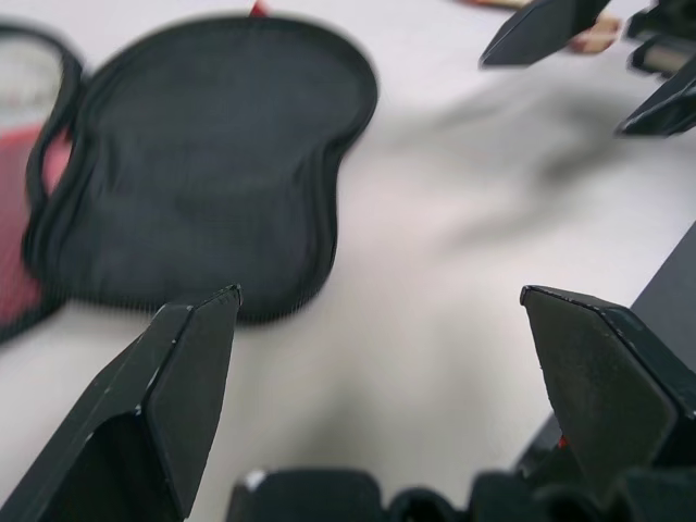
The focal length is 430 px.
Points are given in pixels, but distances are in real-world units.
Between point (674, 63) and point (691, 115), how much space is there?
5.5cm

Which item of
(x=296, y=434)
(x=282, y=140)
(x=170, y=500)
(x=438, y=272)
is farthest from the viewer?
(x=282, y=140)

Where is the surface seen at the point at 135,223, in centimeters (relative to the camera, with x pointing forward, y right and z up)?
(19.5, -9.7, 1.9)

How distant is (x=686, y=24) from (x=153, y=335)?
0.231 metres

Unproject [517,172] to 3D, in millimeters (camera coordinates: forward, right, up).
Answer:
(237, 94, 51)

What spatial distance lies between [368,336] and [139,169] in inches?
5.70

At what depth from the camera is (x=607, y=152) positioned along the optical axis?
0.828 feet

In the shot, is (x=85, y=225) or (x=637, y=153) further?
(x=637, y=153)

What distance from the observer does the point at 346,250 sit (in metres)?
0.198

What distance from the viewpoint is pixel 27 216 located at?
194mm

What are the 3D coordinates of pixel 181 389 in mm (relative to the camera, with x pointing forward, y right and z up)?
(68, -26, -20)

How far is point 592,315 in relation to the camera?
0.077 meters

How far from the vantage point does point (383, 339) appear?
16.9 cm

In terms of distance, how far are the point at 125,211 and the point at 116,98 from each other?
104 millimetres

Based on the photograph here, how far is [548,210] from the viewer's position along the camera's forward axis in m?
0.220

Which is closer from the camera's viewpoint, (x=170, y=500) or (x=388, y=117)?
(x=170, y=500)

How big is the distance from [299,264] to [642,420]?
0.143 metres

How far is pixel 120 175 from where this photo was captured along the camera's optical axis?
0.212m

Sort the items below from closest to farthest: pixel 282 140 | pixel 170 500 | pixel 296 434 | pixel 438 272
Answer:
pixel 170 500
pixel 296 434
pixel 438 272
pixel 282 140

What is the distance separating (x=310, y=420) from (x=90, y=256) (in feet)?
0.386

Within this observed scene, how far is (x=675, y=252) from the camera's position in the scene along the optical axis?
0.205 meters

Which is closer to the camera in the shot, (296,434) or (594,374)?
(594,374)

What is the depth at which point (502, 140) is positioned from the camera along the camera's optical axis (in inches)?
9.97
